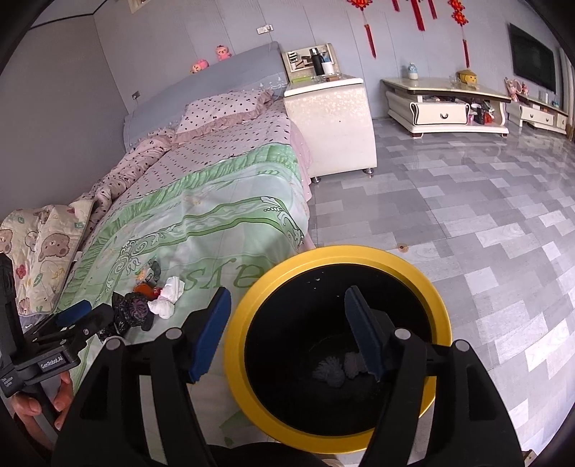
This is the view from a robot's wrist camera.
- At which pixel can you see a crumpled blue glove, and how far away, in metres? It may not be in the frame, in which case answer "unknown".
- unknown
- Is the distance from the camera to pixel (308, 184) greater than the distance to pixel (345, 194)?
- No.
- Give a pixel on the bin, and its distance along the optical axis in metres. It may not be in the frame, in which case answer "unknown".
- (444, 325), 0.190 m
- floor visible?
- Yes.
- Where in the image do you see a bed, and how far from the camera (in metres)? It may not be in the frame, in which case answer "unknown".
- (216, 216), 0.520 m
